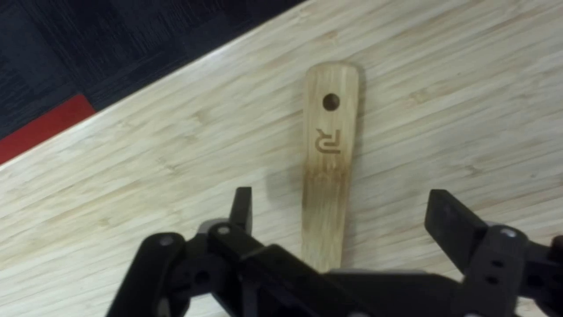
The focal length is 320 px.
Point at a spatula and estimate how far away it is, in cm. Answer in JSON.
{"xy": [327, 175], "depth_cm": 15.8}
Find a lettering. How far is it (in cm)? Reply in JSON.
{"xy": [328, 141], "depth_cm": 15.3}
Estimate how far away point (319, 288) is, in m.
0.08
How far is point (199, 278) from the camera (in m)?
0.11
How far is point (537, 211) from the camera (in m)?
0.17
